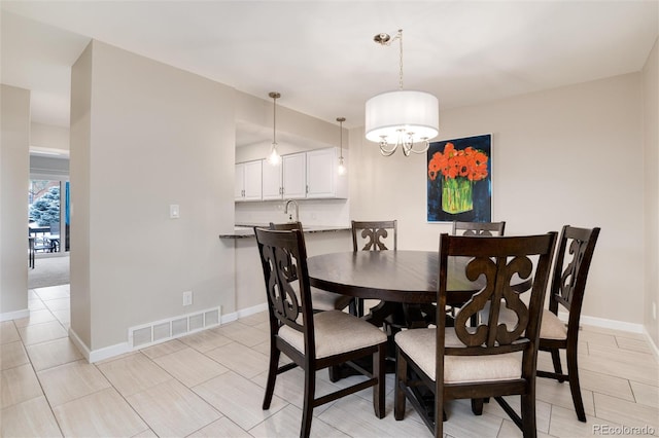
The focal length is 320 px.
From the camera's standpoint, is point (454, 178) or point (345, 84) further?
point (454, 178)

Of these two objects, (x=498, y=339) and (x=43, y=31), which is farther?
(x=43, y=31)

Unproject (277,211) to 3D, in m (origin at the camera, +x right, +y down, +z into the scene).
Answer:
(-0.90, -0.13, 5.56)

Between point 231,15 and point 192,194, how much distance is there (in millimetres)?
1503

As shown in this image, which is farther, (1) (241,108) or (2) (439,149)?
(2) (439,149)

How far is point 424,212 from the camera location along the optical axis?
4113 mm

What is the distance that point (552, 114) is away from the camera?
10.8 feet

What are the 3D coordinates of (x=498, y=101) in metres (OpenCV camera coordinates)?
(1.89, -1.32, 3.60)

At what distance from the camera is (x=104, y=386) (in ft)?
6.59

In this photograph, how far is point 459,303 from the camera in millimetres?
1455

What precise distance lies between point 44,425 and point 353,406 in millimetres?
1591

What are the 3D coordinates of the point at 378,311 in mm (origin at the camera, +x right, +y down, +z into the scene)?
(337, 635, 2223)

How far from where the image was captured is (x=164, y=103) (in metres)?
2.72

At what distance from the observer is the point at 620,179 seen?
2975mm

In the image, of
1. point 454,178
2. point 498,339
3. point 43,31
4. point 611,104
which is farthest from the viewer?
point 454,178

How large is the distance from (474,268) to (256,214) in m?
5.16

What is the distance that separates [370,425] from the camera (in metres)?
1.65

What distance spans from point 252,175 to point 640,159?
4.83m

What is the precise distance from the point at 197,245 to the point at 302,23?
203cm

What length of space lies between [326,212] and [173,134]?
2730 millimetres

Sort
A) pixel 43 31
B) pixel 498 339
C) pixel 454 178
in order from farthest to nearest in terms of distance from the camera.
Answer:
pixel 454 178 > pixel 43 31 > pixel 498 339

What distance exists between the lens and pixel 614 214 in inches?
118

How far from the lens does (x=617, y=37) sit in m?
2.34
